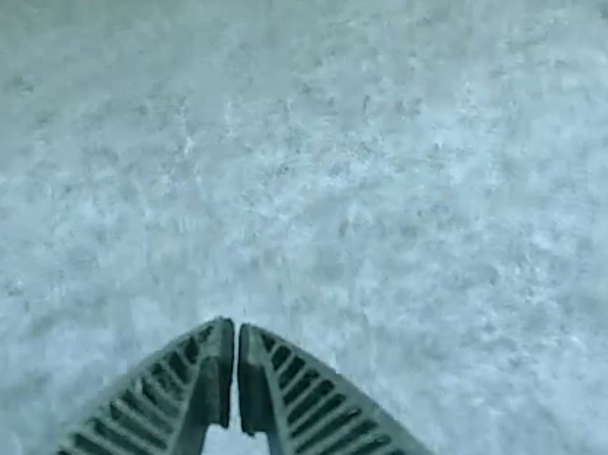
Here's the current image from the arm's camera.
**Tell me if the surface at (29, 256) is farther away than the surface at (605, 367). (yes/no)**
Yes

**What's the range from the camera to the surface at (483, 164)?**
Around 22 centimetres

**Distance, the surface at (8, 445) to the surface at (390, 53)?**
Around 19 centimetres

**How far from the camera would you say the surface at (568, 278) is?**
Around 19 centimetres

